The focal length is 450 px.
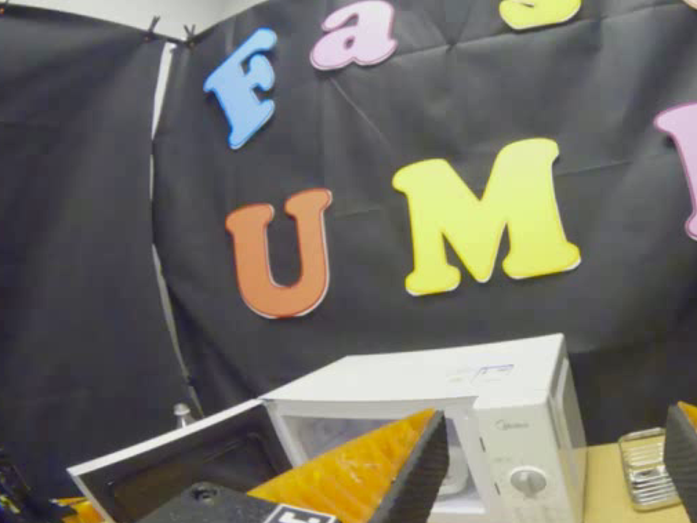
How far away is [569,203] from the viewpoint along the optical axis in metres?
0.741

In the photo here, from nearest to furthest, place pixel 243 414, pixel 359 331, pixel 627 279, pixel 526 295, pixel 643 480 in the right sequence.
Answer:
pixel 643 480 → pixel 243 414 → pixel 627 279 → pixel 526 295 → pixel 359 331

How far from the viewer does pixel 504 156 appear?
80.9 centimetres

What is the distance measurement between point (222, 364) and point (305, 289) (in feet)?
1.056

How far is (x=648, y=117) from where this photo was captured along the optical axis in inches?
26.11

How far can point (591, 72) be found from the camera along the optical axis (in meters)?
0.724

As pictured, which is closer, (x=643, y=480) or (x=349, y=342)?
(x=643, y=480)

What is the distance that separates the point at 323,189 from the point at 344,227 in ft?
0.372

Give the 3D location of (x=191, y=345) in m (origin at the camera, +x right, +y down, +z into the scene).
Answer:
(-0.430, 0.238, 1.092)

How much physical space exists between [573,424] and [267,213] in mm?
819

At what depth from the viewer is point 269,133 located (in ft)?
3.517

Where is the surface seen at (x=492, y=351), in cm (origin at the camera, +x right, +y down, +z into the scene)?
(23.6, 17.6, 70.9)

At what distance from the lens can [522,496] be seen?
0.416 metres

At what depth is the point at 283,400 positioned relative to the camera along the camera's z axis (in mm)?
610

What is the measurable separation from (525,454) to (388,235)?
23.65 inches

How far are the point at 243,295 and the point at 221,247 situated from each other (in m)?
0.147

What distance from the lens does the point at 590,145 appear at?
0.724 meters

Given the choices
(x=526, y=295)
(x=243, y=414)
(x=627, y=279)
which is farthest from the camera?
(x=526, y=295)

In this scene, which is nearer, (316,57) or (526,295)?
(526,295)

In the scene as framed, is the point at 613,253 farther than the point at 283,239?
No

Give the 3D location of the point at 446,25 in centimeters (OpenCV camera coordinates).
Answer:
(17.5, -61.8, 87.9)

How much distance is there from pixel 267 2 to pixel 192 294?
3.102 ft

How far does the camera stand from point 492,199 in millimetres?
820
